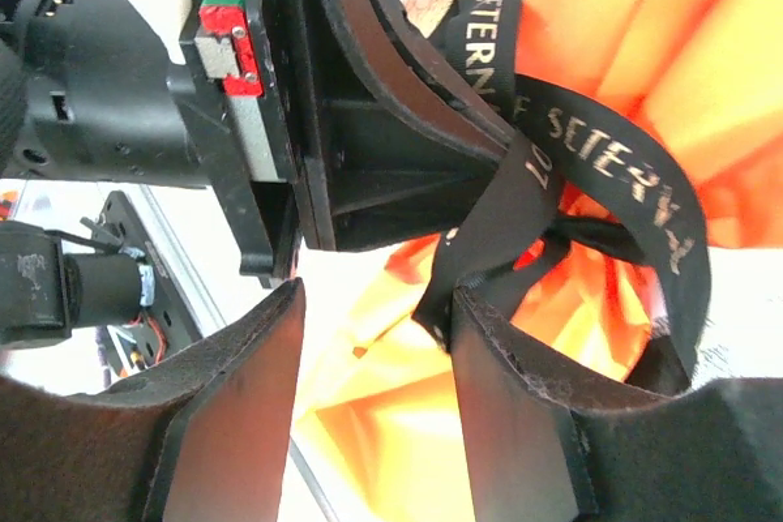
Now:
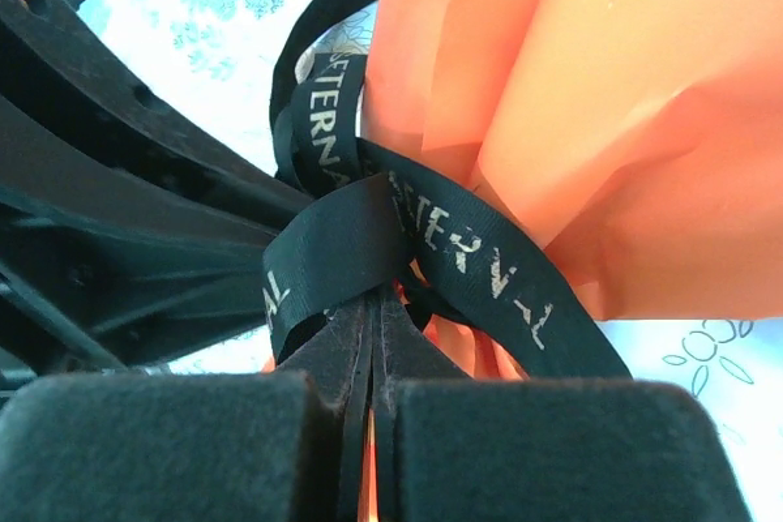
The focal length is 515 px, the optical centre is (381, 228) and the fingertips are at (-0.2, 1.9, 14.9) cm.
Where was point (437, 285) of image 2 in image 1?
[612, 210]
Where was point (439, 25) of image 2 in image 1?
out of view
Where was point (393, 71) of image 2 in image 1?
[563, 17]
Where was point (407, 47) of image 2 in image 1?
out of view
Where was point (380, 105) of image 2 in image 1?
[543, 45]
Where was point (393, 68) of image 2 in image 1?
[563, 14]
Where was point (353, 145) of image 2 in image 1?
[511, 80]
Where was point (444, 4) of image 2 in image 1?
out of view
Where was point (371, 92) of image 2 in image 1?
[530, 31]
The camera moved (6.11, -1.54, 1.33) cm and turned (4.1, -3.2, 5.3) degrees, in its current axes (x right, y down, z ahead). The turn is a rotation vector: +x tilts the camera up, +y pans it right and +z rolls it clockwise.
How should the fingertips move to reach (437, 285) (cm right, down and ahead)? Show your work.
Same point in image 1: (612, 210)
Lens distortion: small
With the camera's turn undone = (612, 210) rotated by (-4.1, 3.2, -5.3) degrees = (646, 224)
Shift in x = 646 - 437 = 209 px
Pixels from centre = 646 - 381 = 265 px
Depth = (focal length × move right - pixels from centre × move ahead) / shift = (515 × 6.11 - 265 × 1.33) / 209 = (3146.65 - 352.45) / 209 = 2794.2 / 209 = 13.4 cm
Right of the camera = (x - centre x) × depth / focal length = (437 - 381) × 13.4 / 515 = 1.5 cm
Down from the camera = (y - centre y) × depth / focal length = (285 - 228) × 13.4 / 515 = 1.5 cm
Offset = (right, down, depth) - fingertips = (1.5, 1.5, 13.4) - (-0.2, 1.9, 14.9) = (1.7, -0.4, -1.5) cm
Would closing now pinch that exact spot? maybe
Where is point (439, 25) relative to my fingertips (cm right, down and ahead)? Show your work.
Same point in image 1: out of view, so can't triangulate
Depth by eye ≈ 13.5 cm
Right of the camera = (x - centre x) × depth / focal length = (439 - 381) × 13.5 / 515 = 1.5 cm
Down from the camera = (y - centre y) × depth / focal length = (25 - 228) × 13.5 / 515 = -5.3 cm
Offset = (right, down, depth) - fingertips = (1.5, -5.3, 13.5) - (-0.2, 1.9, 14.9) = (1.7, -7.2, -1.4) cm
Would closing now pinch that exact spot? no
